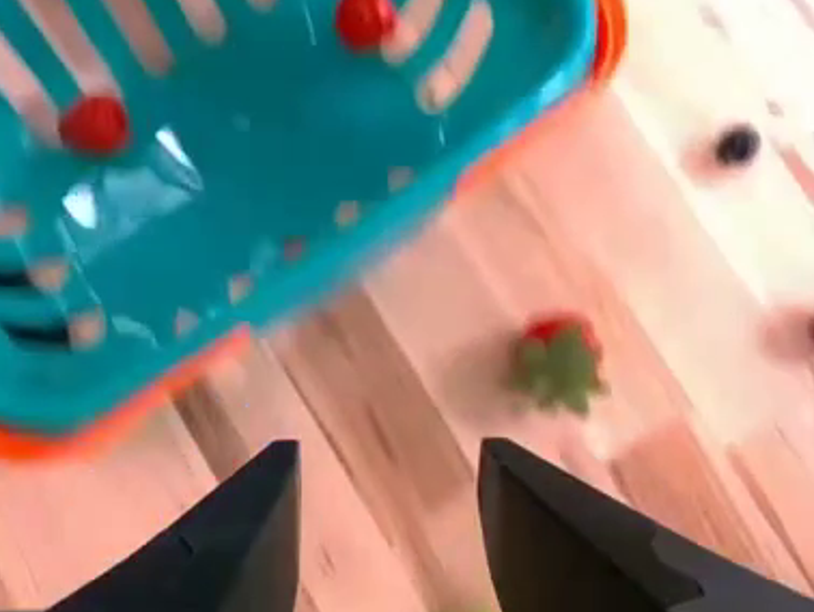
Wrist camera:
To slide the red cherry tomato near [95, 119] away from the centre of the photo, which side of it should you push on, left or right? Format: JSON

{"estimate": "right"}

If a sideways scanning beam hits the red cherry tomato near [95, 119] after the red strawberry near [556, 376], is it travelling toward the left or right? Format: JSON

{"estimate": "left"}

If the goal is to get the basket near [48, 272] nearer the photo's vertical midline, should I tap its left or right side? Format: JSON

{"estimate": "left"}

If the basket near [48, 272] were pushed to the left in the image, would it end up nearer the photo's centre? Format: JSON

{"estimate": "no"}

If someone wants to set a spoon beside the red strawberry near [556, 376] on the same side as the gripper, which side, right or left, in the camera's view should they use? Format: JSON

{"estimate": "left"}

